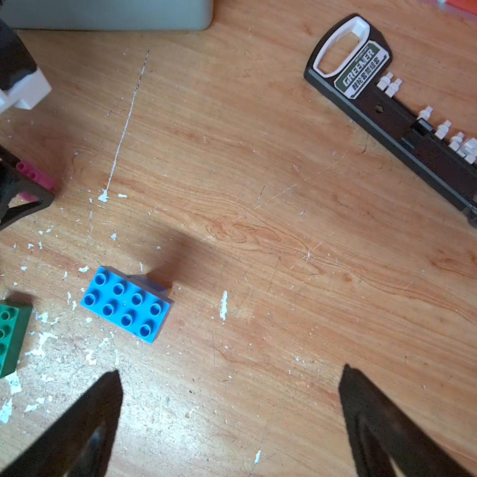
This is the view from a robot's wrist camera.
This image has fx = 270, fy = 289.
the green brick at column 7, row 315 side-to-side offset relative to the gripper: Left by 22.1 cm.
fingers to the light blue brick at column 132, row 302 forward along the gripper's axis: 9.6 cm.
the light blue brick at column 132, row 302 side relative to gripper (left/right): Left.
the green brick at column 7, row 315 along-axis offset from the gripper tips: 13.5 cm.
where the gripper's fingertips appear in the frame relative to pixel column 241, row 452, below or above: Above.
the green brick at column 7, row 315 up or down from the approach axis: Down.
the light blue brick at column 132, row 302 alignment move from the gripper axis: Left by 7.7 cm / down by 4.7 cm.
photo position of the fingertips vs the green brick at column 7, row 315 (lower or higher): Lower.
